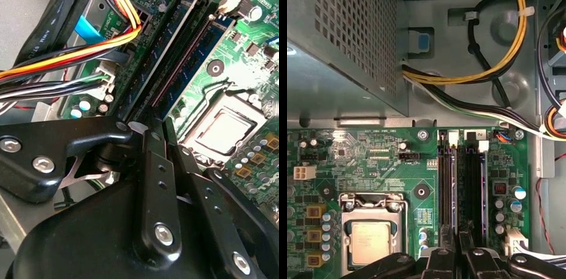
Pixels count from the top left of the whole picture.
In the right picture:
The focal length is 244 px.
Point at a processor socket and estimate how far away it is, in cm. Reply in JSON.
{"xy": [370, 237], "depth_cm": 18.1}
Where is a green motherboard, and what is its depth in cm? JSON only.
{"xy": [368, 161], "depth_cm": 18.9}
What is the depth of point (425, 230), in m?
0.18
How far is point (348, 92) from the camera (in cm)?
10.9
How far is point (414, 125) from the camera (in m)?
0.20
